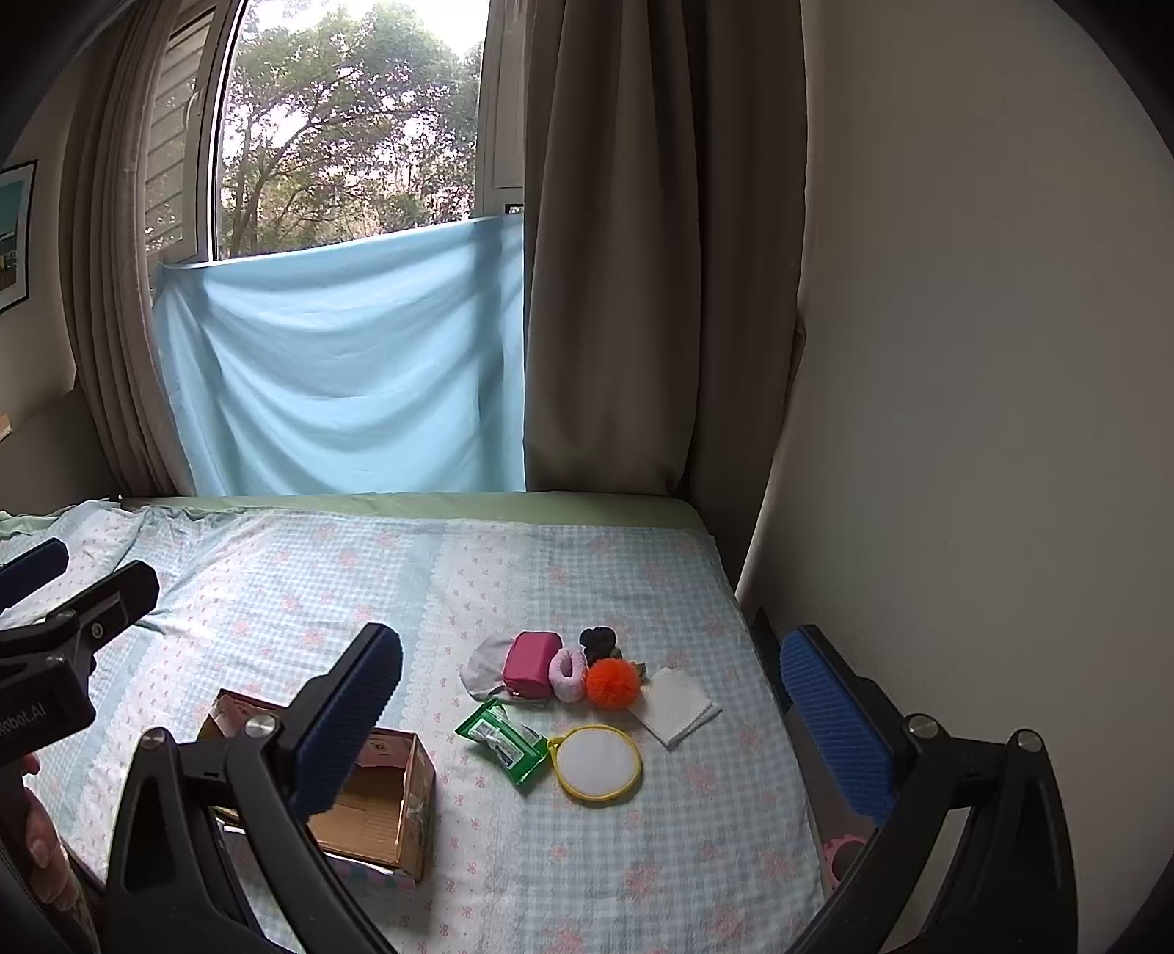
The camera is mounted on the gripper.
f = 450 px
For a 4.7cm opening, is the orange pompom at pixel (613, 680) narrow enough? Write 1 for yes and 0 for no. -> 0
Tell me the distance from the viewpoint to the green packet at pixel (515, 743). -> 50.2cm.
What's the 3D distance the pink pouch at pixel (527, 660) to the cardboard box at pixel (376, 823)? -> 31.7cm.
